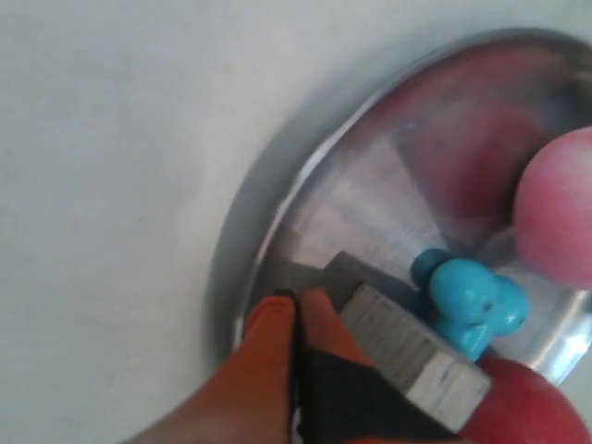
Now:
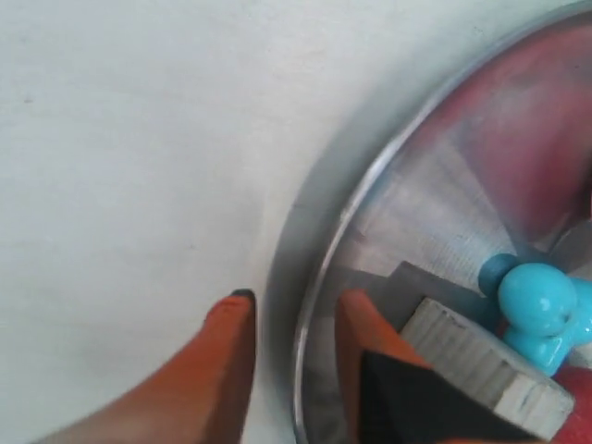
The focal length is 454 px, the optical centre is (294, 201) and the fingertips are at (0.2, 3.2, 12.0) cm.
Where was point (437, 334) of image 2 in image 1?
[372, 314]
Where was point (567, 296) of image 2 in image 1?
[490, 290]
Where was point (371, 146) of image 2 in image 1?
[311, 141]
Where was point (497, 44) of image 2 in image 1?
[423, 60]
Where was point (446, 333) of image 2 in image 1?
[379, 313]
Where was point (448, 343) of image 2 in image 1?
[380, 323]
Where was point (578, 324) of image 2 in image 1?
[499, 314]
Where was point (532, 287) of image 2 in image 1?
[460, 280]
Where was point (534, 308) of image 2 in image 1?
[460, 298]
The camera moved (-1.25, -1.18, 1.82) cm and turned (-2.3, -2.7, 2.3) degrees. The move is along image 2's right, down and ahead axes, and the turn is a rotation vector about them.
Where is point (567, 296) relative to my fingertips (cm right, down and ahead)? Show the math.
Same point in image 1: (490, 290)
Lens distortion: small
With the camera's turn undone = (490, 290) rotated by (2.3, 2.7, -2.3) degrees = (518, 264)
Shift in x = 518 - 567 = -49 px
Pixels from centre = 518 - 294 = 224 px
Depth = (focal length * move right - pixels from centre * move ahead) / shift = (454 * (-1.25) - 224 * 1.82) / (-49) = (-567.5 - 407.68) / (-49) = -975.18 / (-49) = 19.9 cm
Right of the camera ≈ 11.8 cm
Down from the camera ≈ 4.1 cm
From the fingertips = (right, down, depth) - fingertips = (11.8, 4.1, 19.9) - (0.2, 3.2, 12.0) = (11.6, 0.9, 7.9) cm
Between the fingers? no
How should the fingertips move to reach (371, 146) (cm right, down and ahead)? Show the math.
Same point in image 1: (311, 141)
Lens distortion: small
With the camera's turn undone = (311, 141) rotated by (2.3, 2.7, -2.3) degrees = (330, 121)
Shift in x = 330 - 371 = -41 px
Pixels from centre = 330 - 294 = 36 px
Depth = (focal length * move right - pixels from centre * move ahead) / shift = (454 * (-1.25) - 36 * 1.82) / (-41) = (-567.5 - 65.52) / (-41) = -633.02 / (-41) = 15.4 cm
Right of the camera = (x - centre x) * depth / focal length = (371 - 294) * 15.4 / 454 = 2.6 cm
Down from the camera = (y - centre y) * depth / focal length = (146 - 201) * 15.4 / 454 = -1.9 cm
From the fingertips = (right, down, depth) - fingertips = (2.6, -1.9, 15.4) - (0.2, 3.2, 12.0) = (2.4, -5.1, 3.4) cm
Between the fingers? no
